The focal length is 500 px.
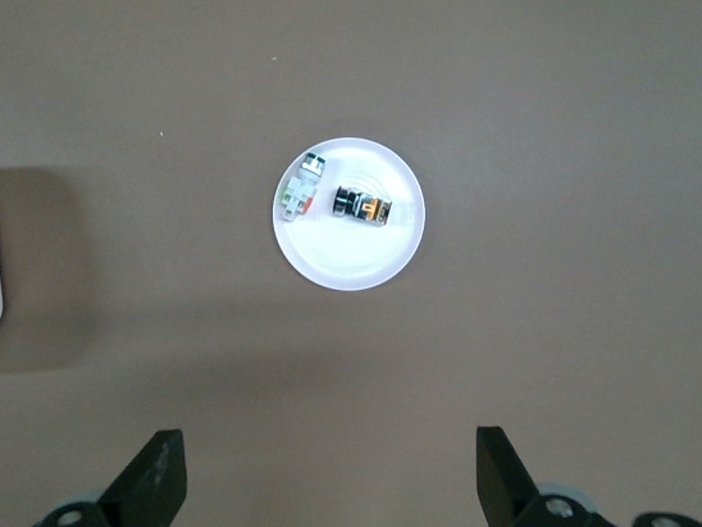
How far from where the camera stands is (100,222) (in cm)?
62.5

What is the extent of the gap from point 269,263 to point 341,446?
0.25 metres

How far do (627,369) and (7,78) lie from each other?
86.0 centimetres

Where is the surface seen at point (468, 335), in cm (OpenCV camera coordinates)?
(14.9, 9.1, 62.5)

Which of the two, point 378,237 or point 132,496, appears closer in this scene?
point 132,496

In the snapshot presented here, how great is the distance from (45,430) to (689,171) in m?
0.88

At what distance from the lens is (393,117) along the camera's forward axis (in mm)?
607

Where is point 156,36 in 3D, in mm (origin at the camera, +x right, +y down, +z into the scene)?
(-238, -278, 606)

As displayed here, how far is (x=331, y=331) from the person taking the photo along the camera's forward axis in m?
0.63

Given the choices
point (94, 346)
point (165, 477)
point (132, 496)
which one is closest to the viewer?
point (132, 496)

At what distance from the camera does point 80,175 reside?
24.46 inches

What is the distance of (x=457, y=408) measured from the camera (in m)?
0.63

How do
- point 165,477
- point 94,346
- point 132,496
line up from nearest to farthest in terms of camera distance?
1. point 132,496
2. point 165,477
3. point 94,346

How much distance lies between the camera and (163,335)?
0.64 m

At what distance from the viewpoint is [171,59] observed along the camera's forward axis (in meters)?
0.61

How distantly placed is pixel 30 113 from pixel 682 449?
932 millimetres

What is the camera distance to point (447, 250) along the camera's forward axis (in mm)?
618

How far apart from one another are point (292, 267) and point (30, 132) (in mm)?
367

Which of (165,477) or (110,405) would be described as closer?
(165,477)

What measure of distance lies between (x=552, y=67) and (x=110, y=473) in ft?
2.50

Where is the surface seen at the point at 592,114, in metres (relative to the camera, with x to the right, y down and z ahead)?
(0.299, -0.184, 0.600)

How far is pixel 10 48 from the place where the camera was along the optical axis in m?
0.61

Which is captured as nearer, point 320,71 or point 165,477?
point 165,477
